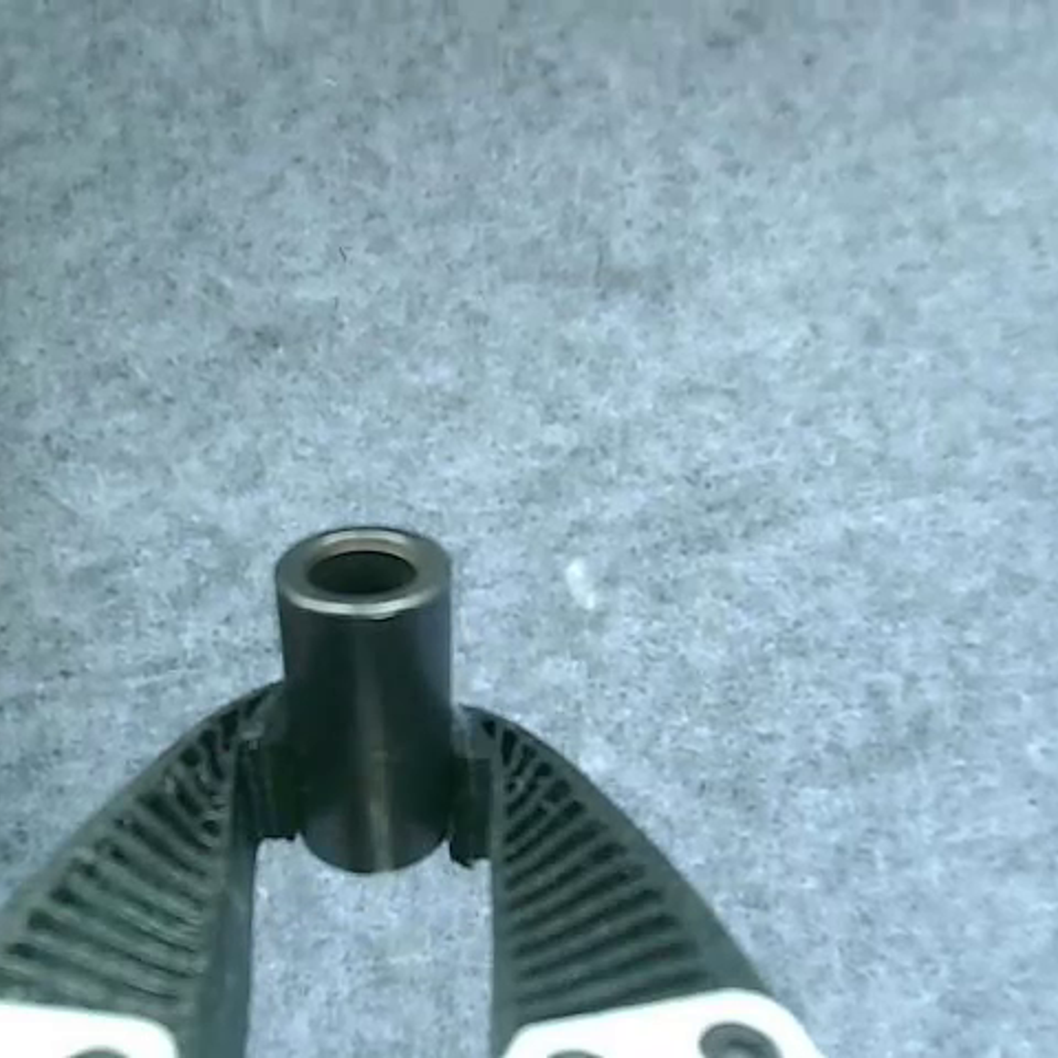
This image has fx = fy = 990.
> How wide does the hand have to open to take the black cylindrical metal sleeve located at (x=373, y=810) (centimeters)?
1.8
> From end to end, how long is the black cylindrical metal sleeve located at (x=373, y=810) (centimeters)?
3.9
